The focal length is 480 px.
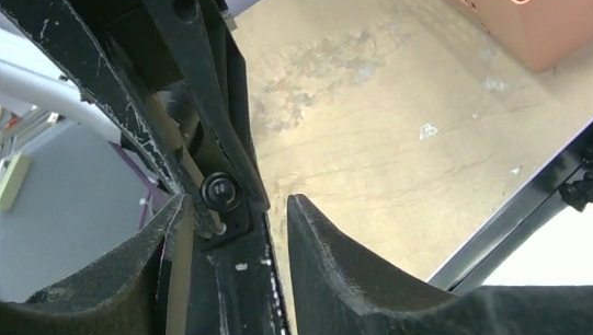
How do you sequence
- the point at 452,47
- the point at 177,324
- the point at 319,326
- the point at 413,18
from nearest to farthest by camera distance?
1. the point at 319,326
2. the point at 177,324
3. the point at 452,47
4. the point at 413,18

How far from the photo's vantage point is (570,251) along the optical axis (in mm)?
353

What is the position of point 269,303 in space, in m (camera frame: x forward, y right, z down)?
(0.448, -0.027, 0.127)

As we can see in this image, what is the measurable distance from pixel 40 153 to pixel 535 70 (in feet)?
2.519

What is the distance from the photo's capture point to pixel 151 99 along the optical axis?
0.554 ft

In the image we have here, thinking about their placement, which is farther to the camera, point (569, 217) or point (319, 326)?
point (569, 217)

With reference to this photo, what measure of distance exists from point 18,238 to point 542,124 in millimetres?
732

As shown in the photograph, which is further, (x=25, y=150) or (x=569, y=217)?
(x=25, y=150)

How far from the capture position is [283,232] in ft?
1.579

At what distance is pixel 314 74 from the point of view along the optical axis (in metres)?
0.561

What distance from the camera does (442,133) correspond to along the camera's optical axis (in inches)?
17.56

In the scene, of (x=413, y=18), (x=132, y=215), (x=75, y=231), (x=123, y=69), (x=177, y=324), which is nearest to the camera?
(x=177, y=324)

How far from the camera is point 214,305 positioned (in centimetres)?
47.1

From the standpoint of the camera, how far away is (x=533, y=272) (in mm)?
358

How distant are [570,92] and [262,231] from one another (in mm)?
297

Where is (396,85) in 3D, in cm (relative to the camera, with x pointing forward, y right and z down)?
(49.5, 9.9, -8.3)

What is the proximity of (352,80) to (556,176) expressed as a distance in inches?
9.23

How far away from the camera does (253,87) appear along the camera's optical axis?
1.986 feet

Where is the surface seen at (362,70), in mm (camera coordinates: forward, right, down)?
(527, 70, -106)

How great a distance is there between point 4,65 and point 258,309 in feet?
1.074

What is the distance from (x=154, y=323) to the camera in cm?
7.8

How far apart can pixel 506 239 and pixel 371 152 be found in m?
0.147

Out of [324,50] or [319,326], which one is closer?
[319,326]
